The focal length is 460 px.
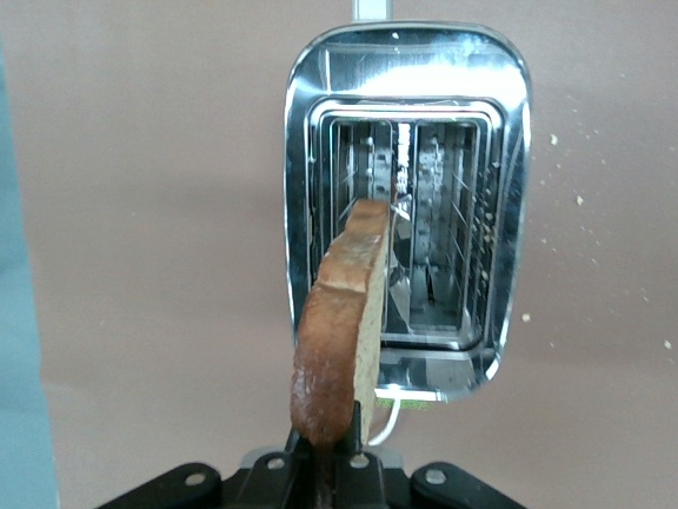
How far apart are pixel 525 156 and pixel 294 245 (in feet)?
0.501

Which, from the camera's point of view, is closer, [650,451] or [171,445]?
[650,451]

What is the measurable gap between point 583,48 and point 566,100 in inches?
1.81

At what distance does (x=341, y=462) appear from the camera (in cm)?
11.8

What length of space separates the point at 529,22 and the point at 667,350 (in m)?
0.366

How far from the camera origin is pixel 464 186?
28.4cm

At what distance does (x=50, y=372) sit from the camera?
59.3cm

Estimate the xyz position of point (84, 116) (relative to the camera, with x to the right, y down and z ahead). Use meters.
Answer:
(-0.268, -0.146, 0.487)

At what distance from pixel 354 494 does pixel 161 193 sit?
46.0cm

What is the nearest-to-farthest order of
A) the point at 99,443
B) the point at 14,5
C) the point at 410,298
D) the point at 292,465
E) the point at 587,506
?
the point at 292,465 < the point at 410,298 < the point at 14,5 < the point at 587,506 < the point at 99,443

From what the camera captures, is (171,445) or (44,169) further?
(171,445)

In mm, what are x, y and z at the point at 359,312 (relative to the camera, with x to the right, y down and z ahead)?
(7, 19, 147)

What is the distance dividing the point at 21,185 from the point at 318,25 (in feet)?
1.231

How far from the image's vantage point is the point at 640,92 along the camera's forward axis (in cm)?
40.5

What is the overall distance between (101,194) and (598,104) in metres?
0.518

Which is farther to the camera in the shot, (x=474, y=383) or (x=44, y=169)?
(x=44, y=169)

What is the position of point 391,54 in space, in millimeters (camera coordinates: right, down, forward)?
(30, -114, 259)

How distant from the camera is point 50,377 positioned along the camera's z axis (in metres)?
0.595

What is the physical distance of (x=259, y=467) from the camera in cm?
11.7

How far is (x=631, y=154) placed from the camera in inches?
16.58

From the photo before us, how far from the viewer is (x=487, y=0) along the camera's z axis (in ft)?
1.321

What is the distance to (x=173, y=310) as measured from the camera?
540 millimetres

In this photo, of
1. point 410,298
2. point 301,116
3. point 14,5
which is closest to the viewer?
point 301,116
